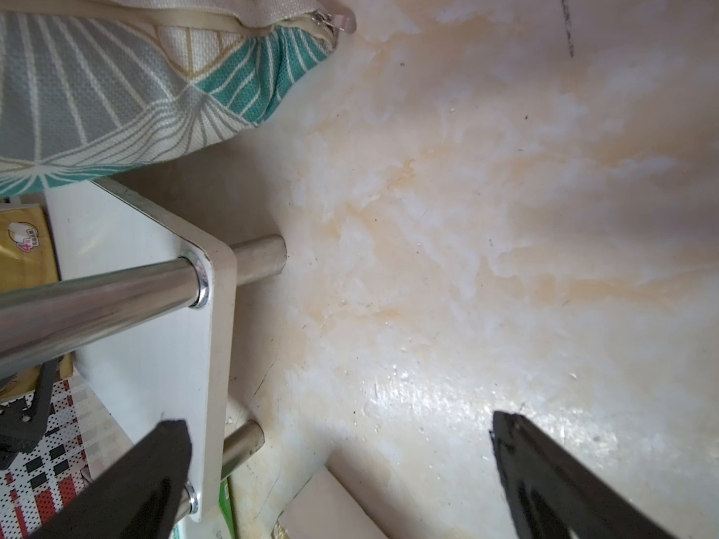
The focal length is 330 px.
distance from camera to the surface at 337,199	20 cm
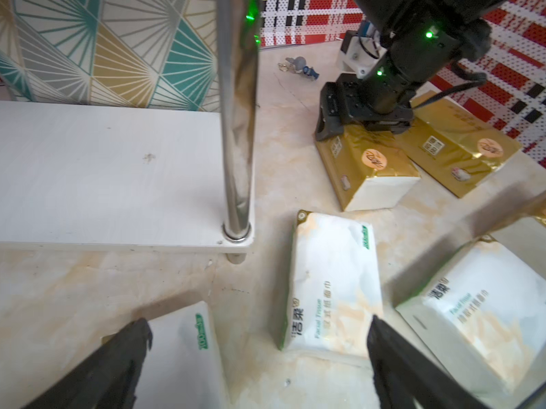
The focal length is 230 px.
distance from camera to the surface at 196,237	22 cm
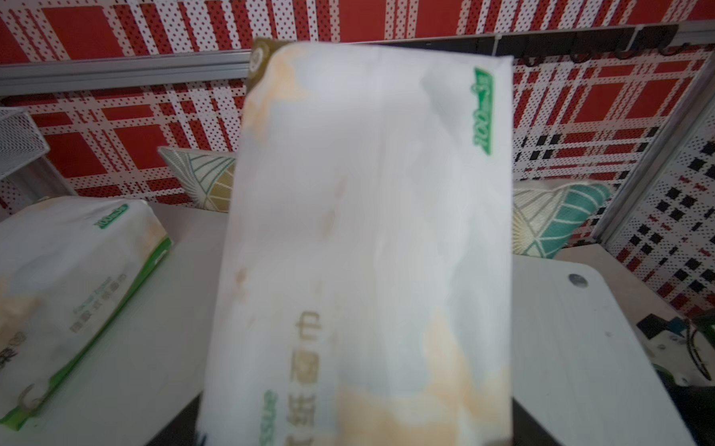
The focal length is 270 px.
distance from camera to the surface at 591,29	42 cm
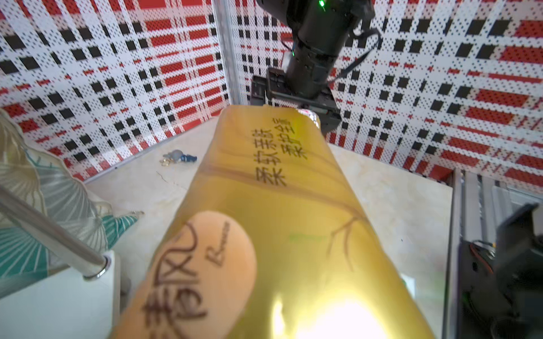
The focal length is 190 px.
distance from camera to the surface at 77,153	49 cm
